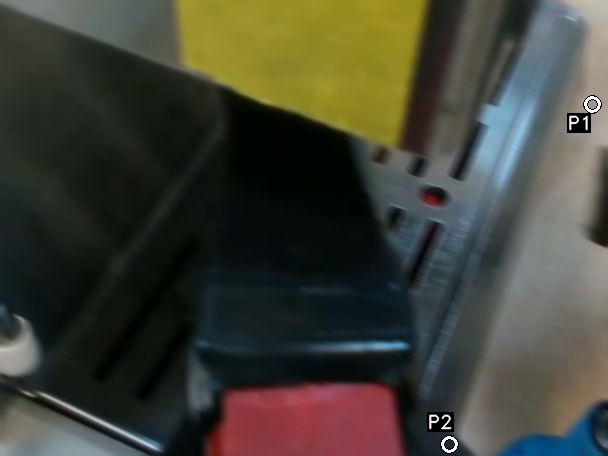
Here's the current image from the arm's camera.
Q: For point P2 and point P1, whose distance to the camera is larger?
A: Point P1.
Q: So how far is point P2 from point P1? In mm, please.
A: 387 millimeters.
